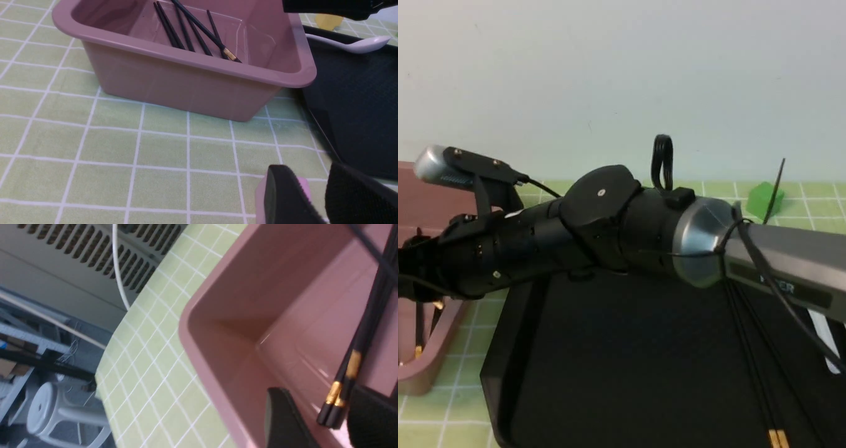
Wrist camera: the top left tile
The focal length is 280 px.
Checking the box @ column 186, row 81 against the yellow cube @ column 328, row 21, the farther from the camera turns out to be the yellow cube.
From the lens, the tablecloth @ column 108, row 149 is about 10 inches away.
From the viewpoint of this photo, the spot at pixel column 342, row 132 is 13 inches away.
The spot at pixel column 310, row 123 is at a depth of 13 inches.
